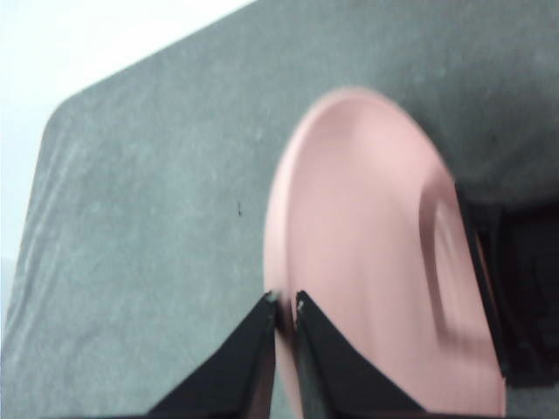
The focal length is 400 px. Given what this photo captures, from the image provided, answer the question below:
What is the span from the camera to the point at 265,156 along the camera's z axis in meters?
0.421

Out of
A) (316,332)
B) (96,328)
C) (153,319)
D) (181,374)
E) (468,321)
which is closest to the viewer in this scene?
(316,332)

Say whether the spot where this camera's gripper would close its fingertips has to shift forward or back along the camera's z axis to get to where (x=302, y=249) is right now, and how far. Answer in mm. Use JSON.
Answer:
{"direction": "forward", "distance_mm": 47}

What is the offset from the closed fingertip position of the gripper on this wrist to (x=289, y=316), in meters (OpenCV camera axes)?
(0.000, 0.004, 0.001)

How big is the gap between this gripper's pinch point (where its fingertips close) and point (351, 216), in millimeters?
101

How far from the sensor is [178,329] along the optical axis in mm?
389

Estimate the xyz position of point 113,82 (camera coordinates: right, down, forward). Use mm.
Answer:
(-267, -198, 619)

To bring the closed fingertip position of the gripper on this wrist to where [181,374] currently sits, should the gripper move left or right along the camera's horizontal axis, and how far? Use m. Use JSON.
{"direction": "left", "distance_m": 0.098}

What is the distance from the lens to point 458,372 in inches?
9.18

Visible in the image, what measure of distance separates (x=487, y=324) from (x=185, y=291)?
0.903 feet

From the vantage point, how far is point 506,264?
262mm

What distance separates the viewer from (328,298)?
178 mm

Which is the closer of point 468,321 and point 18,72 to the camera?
point 468,321

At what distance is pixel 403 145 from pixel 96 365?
0.381 meters

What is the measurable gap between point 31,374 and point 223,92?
40.4cm

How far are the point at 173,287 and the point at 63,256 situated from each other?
202mm

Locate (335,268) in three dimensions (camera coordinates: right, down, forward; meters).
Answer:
(0.024, 0.028, 0.190)

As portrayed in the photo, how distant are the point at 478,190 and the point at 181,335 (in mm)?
295

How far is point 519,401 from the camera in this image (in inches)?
9.84

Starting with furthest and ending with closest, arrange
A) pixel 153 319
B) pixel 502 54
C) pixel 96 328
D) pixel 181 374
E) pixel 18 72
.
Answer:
pixel 18 72, pixel 96 328, pixel 153 319, pixel 181 374, pixel 502 54

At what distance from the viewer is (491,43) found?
350 millimetres

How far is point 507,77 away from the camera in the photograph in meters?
0.333

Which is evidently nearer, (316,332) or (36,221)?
(316,332)

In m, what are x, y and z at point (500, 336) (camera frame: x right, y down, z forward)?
(0.126, 0.075, 0.234)

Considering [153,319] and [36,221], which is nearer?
[153,319]

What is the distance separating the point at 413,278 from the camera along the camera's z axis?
0.806 ft

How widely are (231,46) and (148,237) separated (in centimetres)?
26.6
